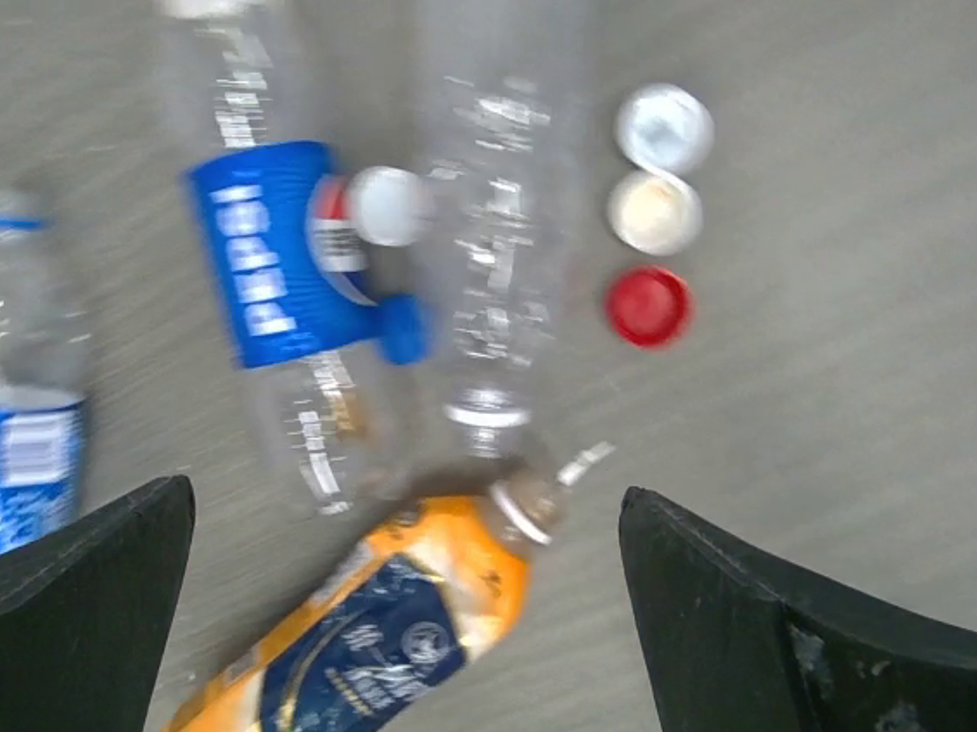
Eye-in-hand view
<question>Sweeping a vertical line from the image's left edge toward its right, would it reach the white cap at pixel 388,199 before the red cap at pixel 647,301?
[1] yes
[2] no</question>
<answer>1</answer>
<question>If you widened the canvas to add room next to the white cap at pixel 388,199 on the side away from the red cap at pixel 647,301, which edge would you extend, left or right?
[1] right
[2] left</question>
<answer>2</answer>
